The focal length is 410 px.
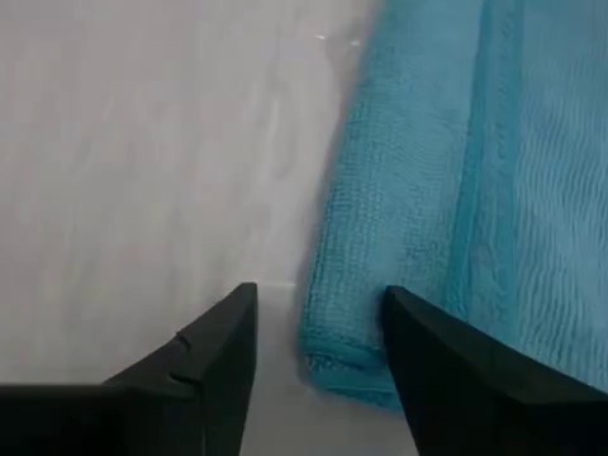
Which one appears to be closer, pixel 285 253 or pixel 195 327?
pixel 195 327

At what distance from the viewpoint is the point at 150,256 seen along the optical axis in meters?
0.116

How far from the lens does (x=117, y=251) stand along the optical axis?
0.373 ft

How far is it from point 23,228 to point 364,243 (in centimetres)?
9.4

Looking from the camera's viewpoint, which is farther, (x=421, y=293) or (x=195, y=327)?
(x=421, y=293)

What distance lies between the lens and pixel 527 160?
129mm

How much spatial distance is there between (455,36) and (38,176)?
13.8 centimetres

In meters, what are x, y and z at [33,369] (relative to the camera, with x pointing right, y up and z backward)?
(-0.073, -0.038, -0.106)

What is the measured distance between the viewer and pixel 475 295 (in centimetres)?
11.9

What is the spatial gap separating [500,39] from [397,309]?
0.344 feet

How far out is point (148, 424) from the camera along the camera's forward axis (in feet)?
0.124

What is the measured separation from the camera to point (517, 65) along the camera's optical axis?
5.53 inches

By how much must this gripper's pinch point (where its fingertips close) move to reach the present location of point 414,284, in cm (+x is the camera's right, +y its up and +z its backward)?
(2.5, 0.4, -0.4)

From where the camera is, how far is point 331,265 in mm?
109

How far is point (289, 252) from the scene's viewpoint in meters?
0.124

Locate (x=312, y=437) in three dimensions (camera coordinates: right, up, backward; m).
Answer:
(0.002, -0.058, -0.114)

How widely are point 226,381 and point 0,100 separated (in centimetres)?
11.0

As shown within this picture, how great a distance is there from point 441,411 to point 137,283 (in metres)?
0.083

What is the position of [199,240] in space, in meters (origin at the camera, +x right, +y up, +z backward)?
(-0.031, -0.004, -0.120)

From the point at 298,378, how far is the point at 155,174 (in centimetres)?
7.2

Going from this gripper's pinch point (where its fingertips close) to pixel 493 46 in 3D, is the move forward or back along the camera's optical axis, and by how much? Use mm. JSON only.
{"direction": "forward", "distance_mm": 32}

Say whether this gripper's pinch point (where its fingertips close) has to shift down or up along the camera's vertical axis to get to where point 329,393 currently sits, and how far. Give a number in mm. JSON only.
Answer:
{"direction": "down", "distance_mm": 26}

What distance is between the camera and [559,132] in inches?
5.28

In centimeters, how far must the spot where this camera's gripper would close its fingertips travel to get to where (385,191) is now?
3.5
